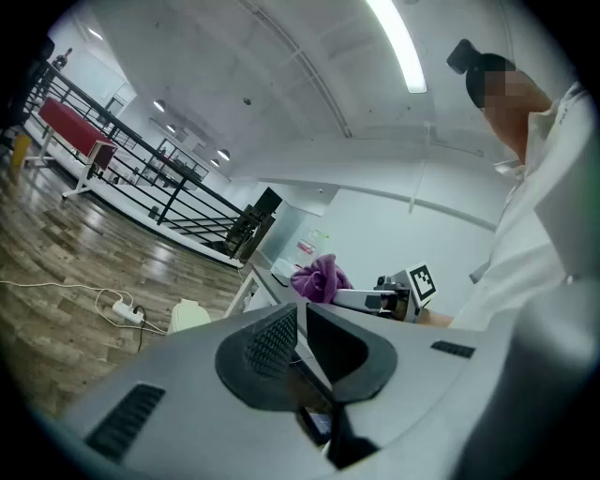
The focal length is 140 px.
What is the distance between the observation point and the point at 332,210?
1896 mm

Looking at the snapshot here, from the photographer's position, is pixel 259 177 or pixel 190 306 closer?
pixel 190 306

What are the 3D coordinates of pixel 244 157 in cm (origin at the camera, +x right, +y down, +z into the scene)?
(-223.5, -318.1, 508.3)

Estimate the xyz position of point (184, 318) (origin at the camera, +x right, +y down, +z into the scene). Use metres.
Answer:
(-0.603, 0.432, 0.558)

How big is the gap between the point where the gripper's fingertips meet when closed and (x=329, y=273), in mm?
105

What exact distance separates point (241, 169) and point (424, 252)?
6.18 metres

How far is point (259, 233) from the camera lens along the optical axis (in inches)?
109.43

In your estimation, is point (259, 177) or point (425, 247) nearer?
point (425, 247)

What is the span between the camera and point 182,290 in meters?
1.17

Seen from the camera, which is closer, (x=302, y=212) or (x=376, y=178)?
(x=376, y=178)

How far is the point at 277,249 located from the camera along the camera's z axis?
4.94 meters

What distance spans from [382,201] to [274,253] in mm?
4055

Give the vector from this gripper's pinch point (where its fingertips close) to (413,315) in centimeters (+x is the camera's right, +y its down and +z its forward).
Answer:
(16.6, 6.8, 5.5)

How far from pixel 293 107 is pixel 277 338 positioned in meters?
3.83

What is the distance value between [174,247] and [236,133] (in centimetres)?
439.0

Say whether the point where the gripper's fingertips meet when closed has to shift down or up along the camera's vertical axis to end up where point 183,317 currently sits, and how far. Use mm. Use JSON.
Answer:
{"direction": "down", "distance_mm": 375}

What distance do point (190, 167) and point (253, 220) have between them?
496.5 centimetres

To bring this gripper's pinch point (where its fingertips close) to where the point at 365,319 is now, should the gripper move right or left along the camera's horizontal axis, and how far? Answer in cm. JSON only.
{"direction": "right", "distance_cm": 3.2}

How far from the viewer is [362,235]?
4.801ft

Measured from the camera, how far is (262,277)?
3.064 feet

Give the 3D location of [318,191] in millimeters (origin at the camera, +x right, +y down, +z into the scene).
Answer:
(607, -1455, 4527)

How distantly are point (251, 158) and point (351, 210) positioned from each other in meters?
5.04

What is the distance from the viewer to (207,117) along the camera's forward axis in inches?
135.16

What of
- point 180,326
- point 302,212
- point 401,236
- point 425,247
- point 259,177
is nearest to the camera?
point 180,326

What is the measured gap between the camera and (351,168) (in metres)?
2.03

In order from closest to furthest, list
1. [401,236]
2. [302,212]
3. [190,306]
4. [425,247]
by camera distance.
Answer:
[190,306] → [425,247] → [401,236] → [302,212]

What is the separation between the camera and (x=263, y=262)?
4380 mm
